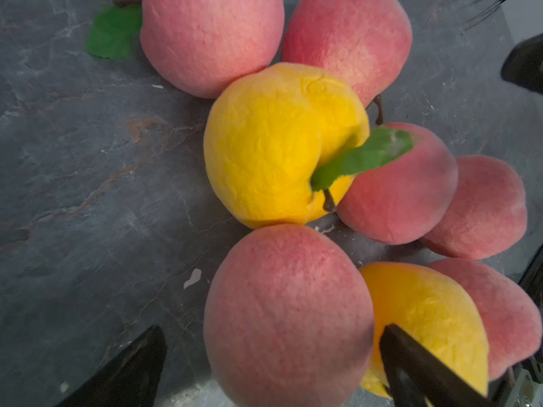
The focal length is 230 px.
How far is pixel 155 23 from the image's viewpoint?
0.304 feet

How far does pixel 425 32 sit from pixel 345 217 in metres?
0.28

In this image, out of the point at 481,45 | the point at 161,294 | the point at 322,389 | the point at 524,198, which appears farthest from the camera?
the point at 481,45

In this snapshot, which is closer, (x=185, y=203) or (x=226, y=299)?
(x=226, y=299)

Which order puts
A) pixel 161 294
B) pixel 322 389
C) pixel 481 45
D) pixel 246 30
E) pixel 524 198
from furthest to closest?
pixel 481 45 → pixel 524 198 → pixel 161 294 → pixel 246 30 → pixel 322 389

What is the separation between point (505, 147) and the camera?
332 millimetres

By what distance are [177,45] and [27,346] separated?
134mm

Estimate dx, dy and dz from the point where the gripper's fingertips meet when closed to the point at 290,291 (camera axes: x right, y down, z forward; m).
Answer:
(0.006, -0.024, -0.019)

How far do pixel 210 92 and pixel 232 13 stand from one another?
3.7 cm

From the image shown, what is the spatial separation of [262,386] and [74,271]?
9.7cm

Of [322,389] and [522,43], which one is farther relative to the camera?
[522,43]

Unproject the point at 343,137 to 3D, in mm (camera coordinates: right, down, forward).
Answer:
(29, -25, 93)

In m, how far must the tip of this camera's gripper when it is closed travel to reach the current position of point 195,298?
0.05

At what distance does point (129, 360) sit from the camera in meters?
0.07

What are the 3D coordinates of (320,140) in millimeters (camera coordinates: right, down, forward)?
(19, -23, 89)

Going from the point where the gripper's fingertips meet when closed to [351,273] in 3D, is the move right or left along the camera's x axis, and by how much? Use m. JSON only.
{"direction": "right", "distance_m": 0.030}

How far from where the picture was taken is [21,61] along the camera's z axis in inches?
4.28

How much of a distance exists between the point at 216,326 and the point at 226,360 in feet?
0.04

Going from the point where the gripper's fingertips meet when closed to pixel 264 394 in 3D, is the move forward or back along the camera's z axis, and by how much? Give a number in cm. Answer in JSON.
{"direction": "back", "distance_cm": 2.1}

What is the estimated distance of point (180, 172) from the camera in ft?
0.43

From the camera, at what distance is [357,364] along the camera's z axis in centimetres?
7.7

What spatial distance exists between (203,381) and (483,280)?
181 millimetres

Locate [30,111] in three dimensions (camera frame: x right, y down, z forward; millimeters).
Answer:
(-113, -40, 107)

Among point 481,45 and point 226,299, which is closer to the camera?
point 226,299

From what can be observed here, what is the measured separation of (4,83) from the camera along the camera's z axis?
10.5 cm

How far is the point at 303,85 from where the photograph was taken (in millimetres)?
91

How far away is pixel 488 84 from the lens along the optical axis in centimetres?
34.0
